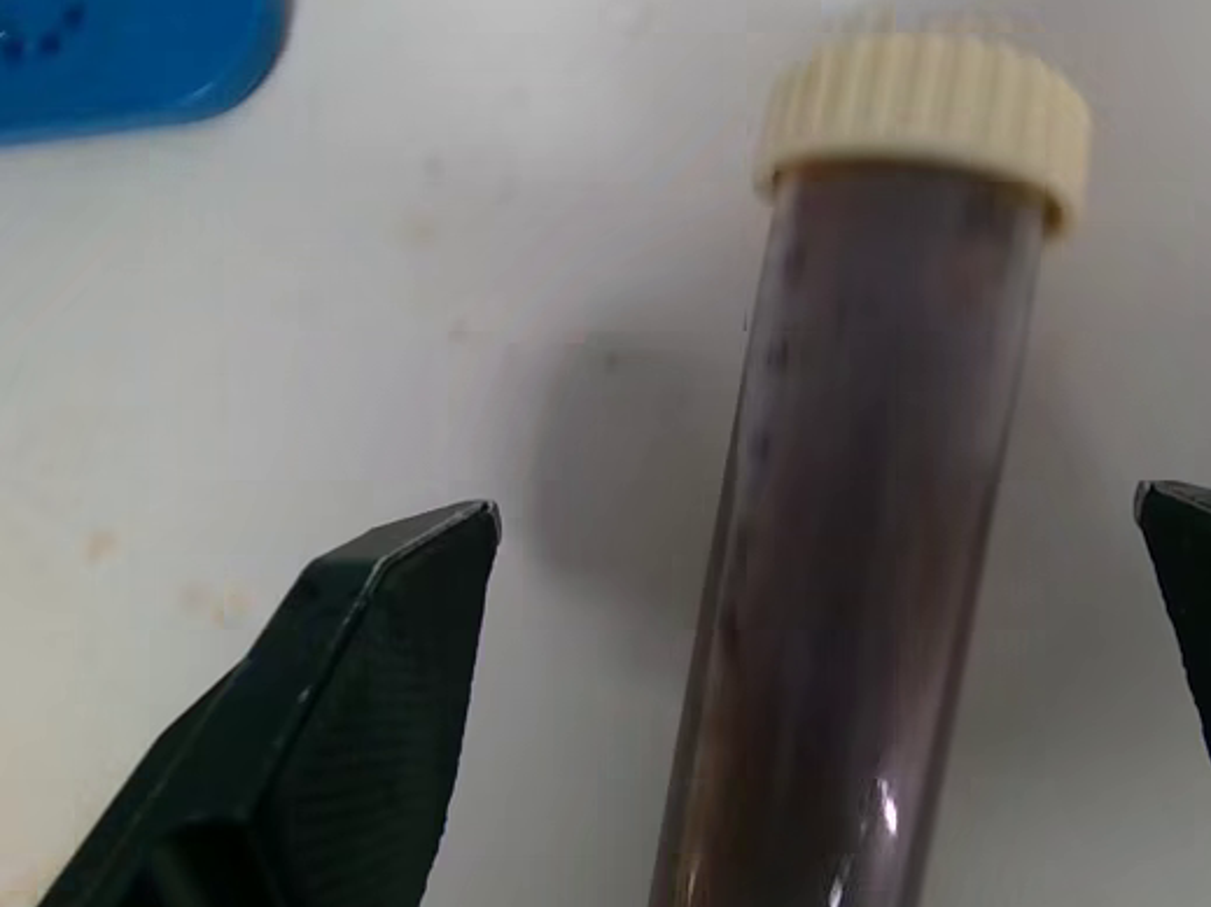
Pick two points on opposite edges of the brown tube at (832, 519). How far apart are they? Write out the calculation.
True span ≈ 2.8 cm
Opposite edges: (719, 503), (985, 542)
Apparent span = sqrt((985 - 719)^2 + (542 - 503)^2) = 269 px
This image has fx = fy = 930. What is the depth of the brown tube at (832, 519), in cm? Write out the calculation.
Distance from the camera = focal length * true span / apparent span = 930 * 2.8 / 269 = 9.7 cm
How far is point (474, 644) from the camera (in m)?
0.091
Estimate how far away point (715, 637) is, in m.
0.099
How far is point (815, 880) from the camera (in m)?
0.091
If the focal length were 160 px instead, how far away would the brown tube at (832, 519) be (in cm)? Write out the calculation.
Distance from the camera = focal length * true span / apparent span = 160 * 2.8 / 269 = 1.7 cm
